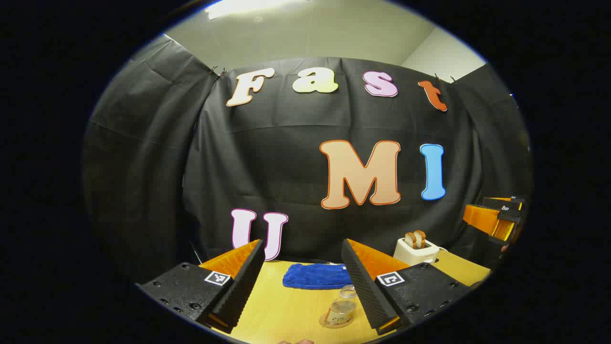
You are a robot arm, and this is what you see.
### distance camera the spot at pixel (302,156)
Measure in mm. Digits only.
604

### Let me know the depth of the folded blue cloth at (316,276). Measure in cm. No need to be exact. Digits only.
43

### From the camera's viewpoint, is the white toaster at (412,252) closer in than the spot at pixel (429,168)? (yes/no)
Yes

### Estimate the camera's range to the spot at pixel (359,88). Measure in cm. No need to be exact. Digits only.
61

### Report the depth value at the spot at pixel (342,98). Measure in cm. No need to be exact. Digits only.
61

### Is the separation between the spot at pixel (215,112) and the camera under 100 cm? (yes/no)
Yes

